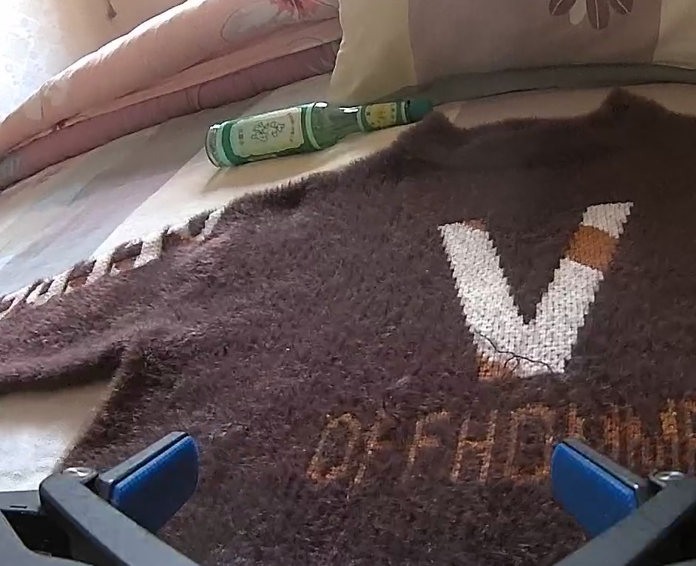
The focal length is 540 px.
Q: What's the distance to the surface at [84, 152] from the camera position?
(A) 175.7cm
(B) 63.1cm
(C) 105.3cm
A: C
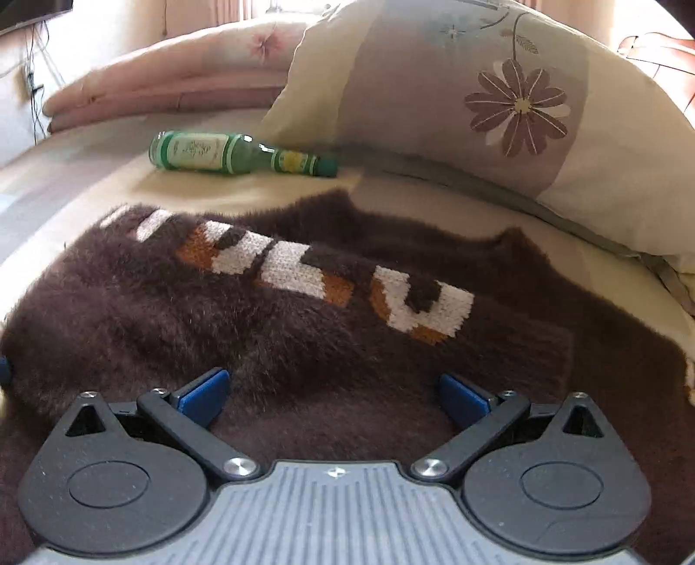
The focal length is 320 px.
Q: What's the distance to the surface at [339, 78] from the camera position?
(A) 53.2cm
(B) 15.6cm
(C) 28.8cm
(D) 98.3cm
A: C
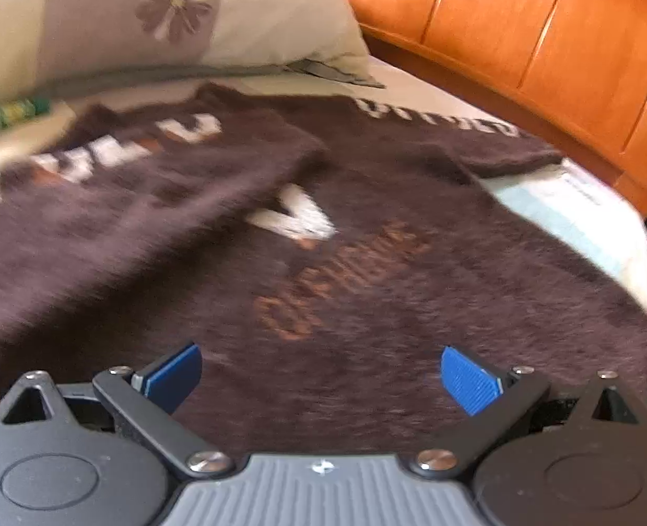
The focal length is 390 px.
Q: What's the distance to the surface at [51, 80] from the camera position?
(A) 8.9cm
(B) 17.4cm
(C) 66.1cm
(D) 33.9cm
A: D
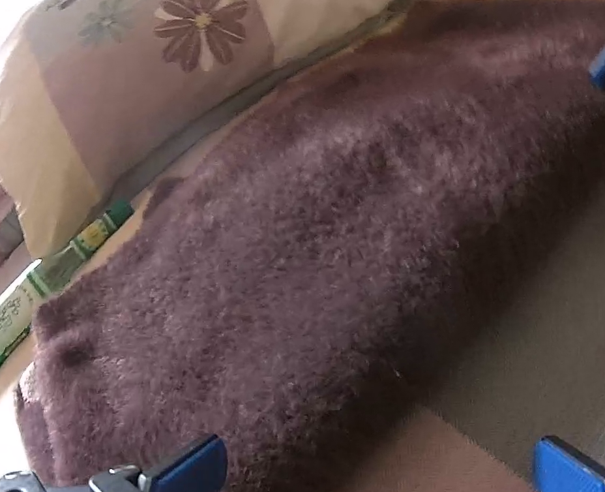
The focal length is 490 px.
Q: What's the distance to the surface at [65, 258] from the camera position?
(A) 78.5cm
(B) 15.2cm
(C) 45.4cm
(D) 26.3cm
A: C
